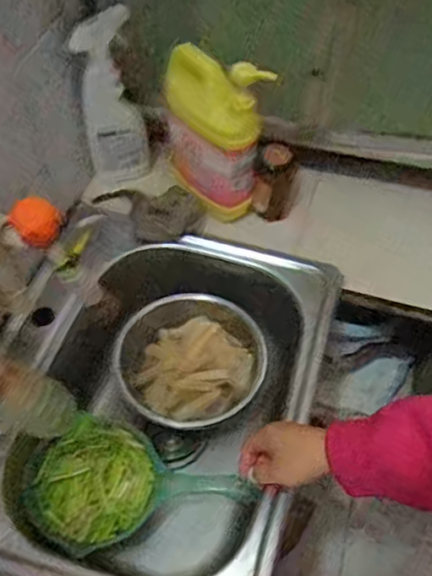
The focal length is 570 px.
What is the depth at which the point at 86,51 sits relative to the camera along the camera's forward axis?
75.6 centimetres

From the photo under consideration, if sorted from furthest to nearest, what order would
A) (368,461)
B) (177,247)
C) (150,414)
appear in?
(177,247) > (150,414) > (368,461)

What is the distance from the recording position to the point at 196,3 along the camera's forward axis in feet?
2.437

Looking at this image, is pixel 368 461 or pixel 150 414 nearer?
pixel 368 461

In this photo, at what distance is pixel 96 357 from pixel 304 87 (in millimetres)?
457

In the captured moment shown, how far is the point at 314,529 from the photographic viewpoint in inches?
50.05

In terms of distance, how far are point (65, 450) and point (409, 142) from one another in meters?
0.631

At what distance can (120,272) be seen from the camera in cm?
85.6

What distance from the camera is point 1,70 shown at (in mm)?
651

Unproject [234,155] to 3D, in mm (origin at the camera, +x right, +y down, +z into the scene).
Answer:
(24, -171, 762)

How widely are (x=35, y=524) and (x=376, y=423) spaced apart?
17.10 inches

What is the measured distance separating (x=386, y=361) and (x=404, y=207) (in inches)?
11.93

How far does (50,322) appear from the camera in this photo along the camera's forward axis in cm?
75.9

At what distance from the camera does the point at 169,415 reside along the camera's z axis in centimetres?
80.7

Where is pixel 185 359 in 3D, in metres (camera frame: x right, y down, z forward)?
(-0.046, 0.108, 0.847)

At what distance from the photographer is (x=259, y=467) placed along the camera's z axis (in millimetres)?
582

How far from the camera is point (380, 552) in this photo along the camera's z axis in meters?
1.240

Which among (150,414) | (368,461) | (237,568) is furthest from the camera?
(150,414)

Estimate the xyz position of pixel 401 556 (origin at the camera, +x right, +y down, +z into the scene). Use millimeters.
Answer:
(417, 605, 1230)

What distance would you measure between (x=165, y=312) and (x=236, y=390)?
159mm

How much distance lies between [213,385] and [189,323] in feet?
0.334

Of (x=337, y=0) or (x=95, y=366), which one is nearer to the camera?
(x=337, y=0)
